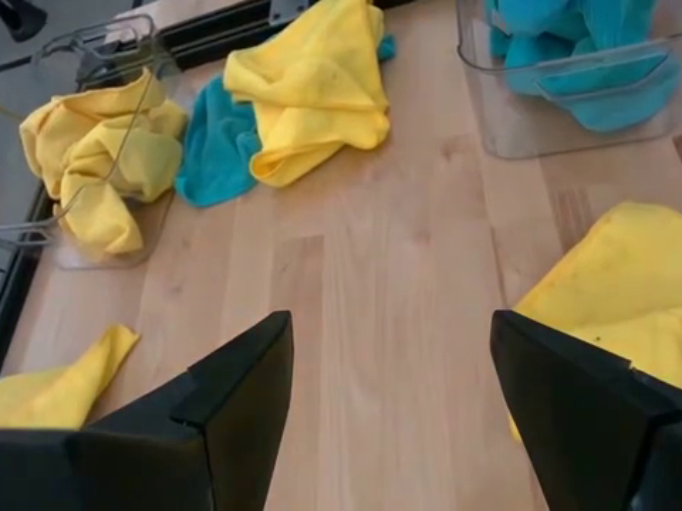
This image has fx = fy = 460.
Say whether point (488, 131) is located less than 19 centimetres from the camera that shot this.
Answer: No
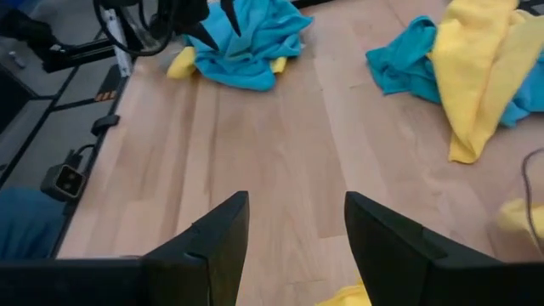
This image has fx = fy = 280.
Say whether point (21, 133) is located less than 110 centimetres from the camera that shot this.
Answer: No
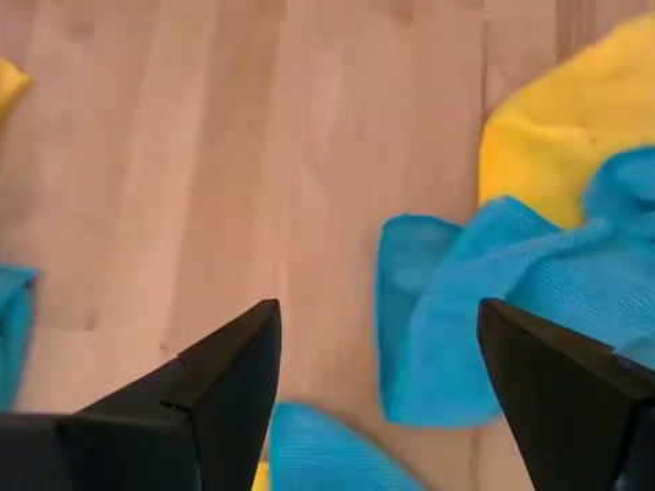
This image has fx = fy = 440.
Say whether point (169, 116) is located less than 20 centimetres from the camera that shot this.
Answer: No
